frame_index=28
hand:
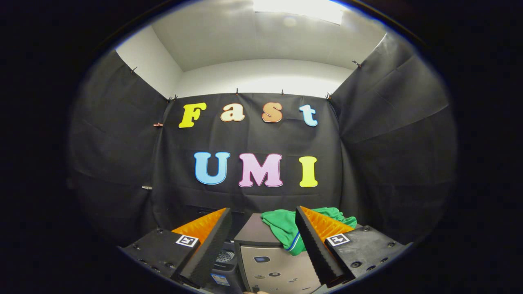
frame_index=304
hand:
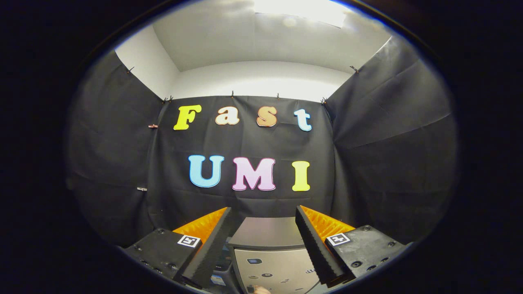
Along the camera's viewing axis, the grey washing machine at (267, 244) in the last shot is 281 mm out.
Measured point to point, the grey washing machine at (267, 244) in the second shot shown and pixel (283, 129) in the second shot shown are 1096 mm apart.
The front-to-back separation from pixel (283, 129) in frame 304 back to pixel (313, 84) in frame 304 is 378 mm.
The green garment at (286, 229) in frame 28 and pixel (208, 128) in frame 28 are 1119 mm apart.
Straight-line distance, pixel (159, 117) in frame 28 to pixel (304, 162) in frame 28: 1572 mm.
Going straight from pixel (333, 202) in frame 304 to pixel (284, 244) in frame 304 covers 941 mm.
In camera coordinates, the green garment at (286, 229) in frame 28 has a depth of 348 mm.
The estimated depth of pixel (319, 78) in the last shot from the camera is 1678 mm.
